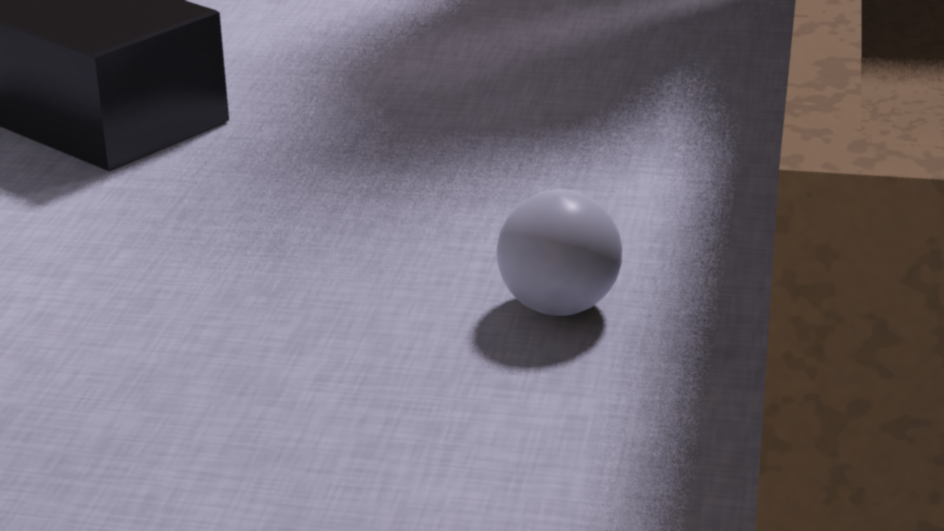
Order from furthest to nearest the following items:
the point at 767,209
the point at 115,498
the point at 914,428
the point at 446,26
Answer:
the point at 446,26
the point at 767,209
the point at 115,498
the point at 914,428

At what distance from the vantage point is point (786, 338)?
0.151 m

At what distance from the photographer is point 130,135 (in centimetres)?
43.5

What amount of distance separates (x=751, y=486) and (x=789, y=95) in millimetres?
166

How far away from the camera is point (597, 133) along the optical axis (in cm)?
44.8

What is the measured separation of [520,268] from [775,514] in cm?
19.8

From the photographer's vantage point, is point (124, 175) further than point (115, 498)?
Yes

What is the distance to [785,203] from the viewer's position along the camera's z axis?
0.146 metres

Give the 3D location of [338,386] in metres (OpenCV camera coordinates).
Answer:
(-0.025, 0.023, 0.345)

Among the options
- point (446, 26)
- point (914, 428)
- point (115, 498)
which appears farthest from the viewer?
point (446, 26)

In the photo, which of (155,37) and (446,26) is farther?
(446,26)

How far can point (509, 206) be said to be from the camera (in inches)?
16.25

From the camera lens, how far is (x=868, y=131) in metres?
0.439

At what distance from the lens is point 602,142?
444 millimetres

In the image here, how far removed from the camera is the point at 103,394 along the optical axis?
0.344 meters

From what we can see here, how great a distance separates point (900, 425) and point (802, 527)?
1.4cm

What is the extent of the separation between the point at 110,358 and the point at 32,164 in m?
0.100

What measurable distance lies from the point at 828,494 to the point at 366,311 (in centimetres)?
22.0

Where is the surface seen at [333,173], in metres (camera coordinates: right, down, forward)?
(-0.033, -0.022, 0.431)

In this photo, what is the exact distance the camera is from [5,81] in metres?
0.449

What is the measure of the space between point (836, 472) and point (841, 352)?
0.012 m

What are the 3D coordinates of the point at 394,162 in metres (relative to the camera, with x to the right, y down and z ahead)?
(-0.019, -0.025, 0.436)

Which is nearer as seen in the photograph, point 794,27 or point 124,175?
point 794,27
